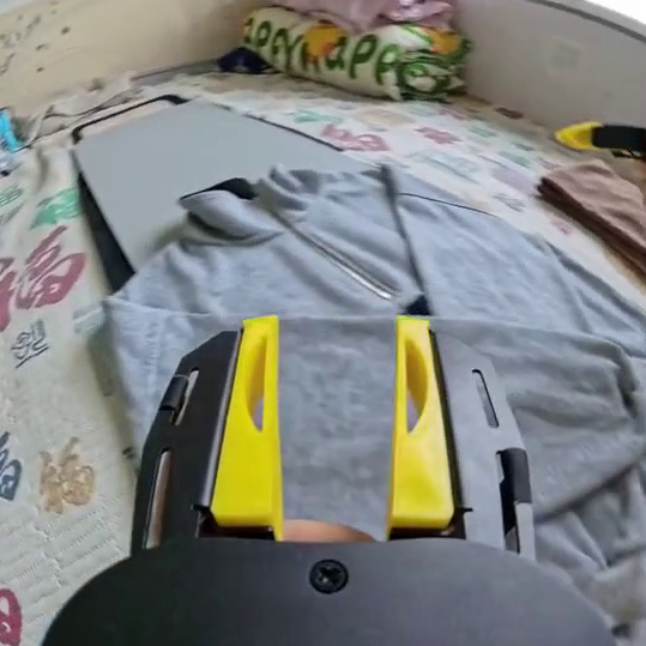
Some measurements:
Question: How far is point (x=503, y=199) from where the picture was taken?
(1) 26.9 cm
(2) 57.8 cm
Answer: (2)

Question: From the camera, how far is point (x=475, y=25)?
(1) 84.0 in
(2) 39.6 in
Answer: (2)

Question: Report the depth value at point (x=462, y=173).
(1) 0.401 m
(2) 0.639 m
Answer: (2)

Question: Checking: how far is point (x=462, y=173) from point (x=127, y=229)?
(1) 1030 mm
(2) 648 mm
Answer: (2)

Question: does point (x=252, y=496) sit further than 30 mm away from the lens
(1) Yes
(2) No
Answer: (1)

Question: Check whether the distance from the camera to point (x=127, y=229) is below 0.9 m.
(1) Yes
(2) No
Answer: (1)

